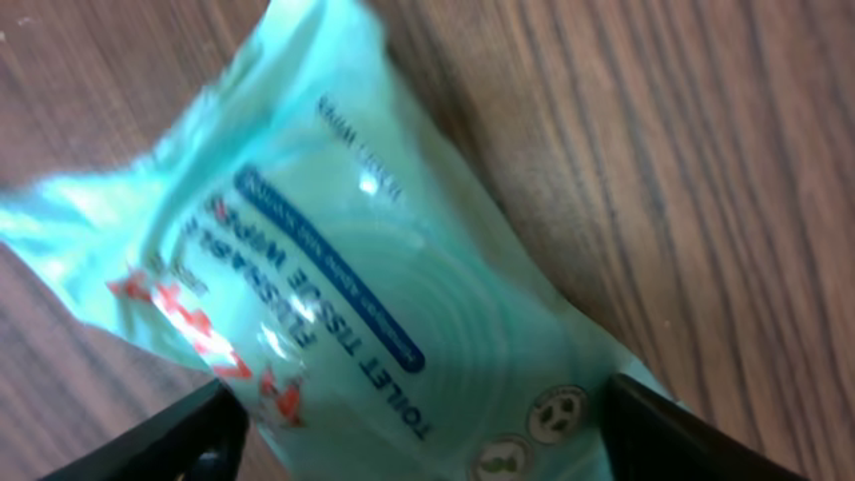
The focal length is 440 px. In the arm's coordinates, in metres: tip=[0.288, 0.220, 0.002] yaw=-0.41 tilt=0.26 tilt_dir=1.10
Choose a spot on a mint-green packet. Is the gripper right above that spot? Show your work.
Mint-green packet: pixel (295, 253)
Going straight down, the gripper lands at: (422, 397)
Gap right in the picture: about -0.020 m
Gap up in the picture: about 0.036 m
Picture right, in the arm's axes = (cos(yaw), sin(yaw)) = (cos(-0.41), sin(-0.41)) = (0.917, -0.399)
Picture up, in the arm's axes = (-sin(yaw), cos(yaw)) = (0.399, 0.917)
Move = gap right * picture right + gap up * picture up = -0.020 * (0.917, -0.399) + 0.036 * (0.399, 0.917) = (-0.004, 0.041) m
Goal = tip + move = (0.288, 0.220) + (-0.004, 0.041) = (0.284, 0.261) m
Length of the move = sqrt((-0.004)^2 + 0.041^2) = 0.041 m
Lined up (within 0.02 m)? 0.041 >= 0.02, so no
